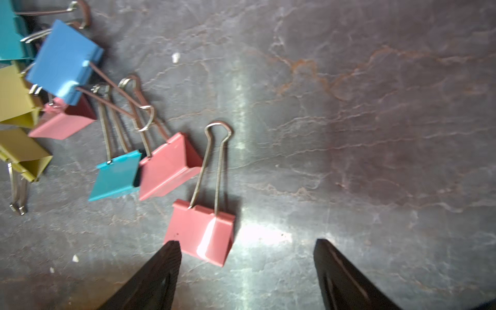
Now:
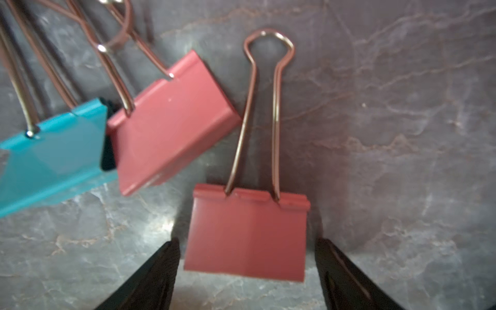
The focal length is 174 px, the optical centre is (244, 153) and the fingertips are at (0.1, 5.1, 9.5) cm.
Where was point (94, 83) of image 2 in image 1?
[137, 140]
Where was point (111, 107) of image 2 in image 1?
[143, 153]
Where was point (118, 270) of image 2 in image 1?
[139, 241]
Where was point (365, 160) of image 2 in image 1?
[279, 200]
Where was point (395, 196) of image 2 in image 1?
[302, 228]
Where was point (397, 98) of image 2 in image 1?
[298, 164]
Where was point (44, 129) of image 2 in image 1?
[114, 160]
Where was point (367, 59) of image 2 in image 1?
[276, 139]
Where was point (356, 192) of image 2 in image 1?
[275, 220]
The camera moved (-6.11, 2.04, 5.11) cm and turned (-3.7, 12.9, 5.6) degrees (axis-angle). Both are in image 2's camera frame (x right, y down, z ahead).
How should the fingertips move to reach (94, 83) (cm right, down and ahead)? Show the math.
Match in image 1: (137, 140)
Lens distortion: small
Corrected for the turn = (137, 140) rotated by (3.7, -12.9, -5.6) degrees = (71, 140)
Parallax in y = 140 - 83 = 57 px
Pixels from centre = 140 - 153 = -13 px
Depth = (focal length * move down - pixels from centre * move ahead) / parallax = (174 * 2.04 - (-13) * 5.11) / 57 = (354.96 - (-66.43)) / 57 = 421.39 / 57 = 7.4 cm
Right of the camera ≈ -6.4 cm
Down from the camera ≈ -2.7 cm
From the fingertips = (right, down, depth) - fingertips = (-6.4, -2.7, 7.4) - (0.1, 5.1, 9.5) = (-6.5, -7.8, -2.1) cm
Between the fingers? no
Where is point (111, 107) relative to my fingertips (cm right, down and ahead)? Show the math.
Match in image 1: (143, 153)
Lens distortion: small
Corrected for the turn = (143, 153) rotated by (3.7, -12.9, -5.6) degrees = (82, 155)
Parallax in y = 155 - 107 = 48 px
Pixels from centre = 155 - 153 = 2 px
Depth = (focal length * move down - pixels from centre * move ahead) / parallax = (174 * 2.04 - 2 * 5.11) / 48 = (354.96 - 10.22) / 48 = 344.74 / 48 = 7.2 cm
Right of the camera = (x - centre x) * depth / focal length = (111 - 244) * 7.2 / 174 = -5.5 cm
Down from the camera = (y - centre y) * depth / focal length = (107 - 153) * 7.2 / 174 = -1.9 cm
From the fingertips = (right, down, depth) - fingertips = (-5.5, -1.9, 7.2) - (0.1, 5.1, 9.5) = (-5.6, -7.0, -2.3) cm
Between the fingers? no
